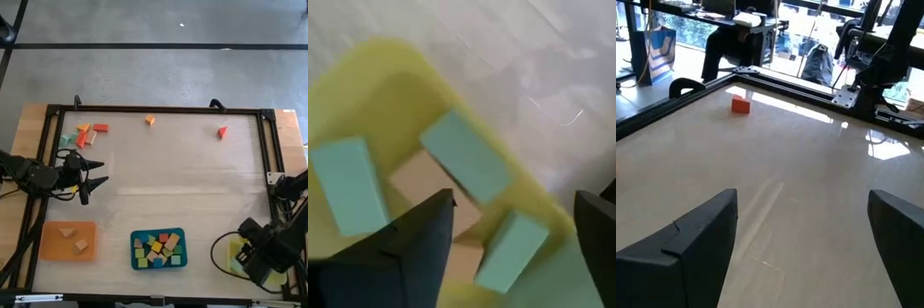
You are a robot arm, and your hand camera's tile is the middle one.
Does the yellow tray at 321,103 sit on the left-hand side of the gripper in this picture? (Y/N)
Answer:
Y.
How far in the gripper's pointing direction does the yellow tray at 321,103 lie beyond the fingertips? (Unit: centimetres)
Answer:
Estimated 7.4 centimetres.
